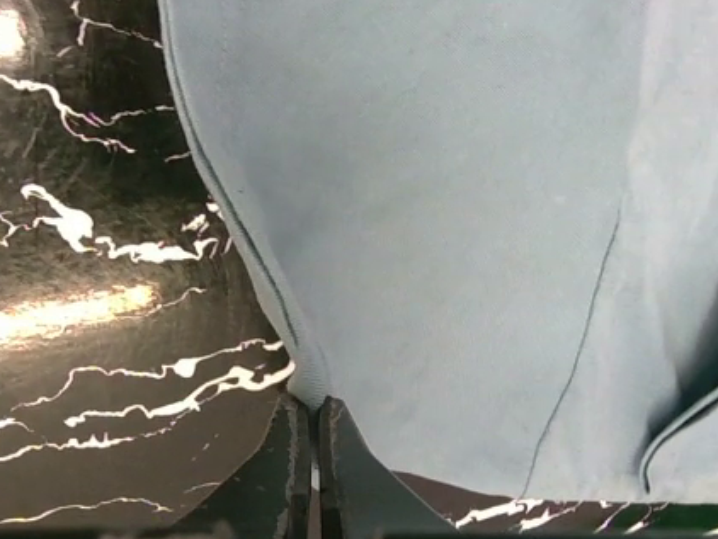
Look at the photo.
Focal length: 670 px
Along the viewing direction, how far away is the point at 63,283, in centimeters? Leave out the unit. 18.3
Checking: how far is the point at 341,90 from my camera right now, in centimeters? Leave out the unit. 18.9
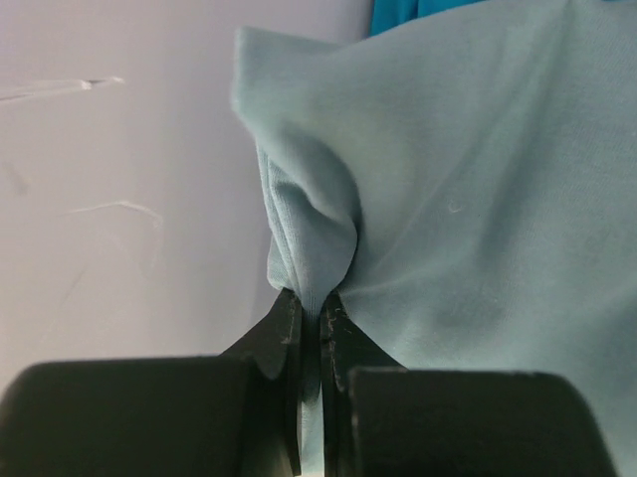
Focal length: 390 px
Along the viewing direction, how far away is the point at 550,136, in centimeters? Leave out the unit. 14.3
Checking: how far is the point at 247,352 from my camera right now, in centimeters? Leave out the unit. 8.2
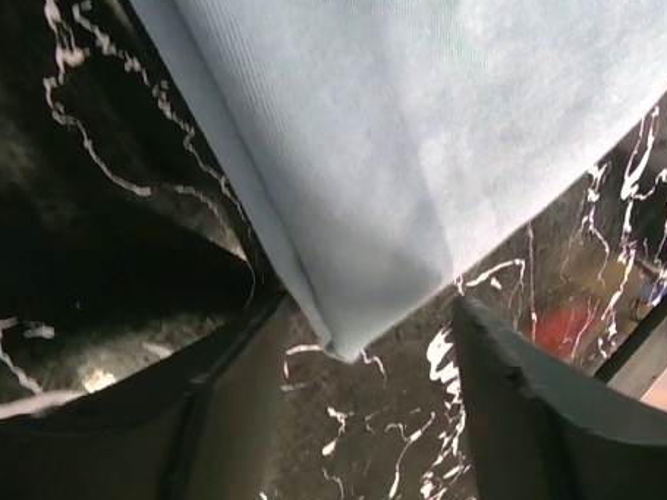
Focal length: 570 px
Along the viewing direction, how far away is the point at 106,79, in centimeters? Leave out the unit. 10.0
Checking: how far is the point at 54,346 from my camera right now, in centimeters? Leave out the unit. 12.0
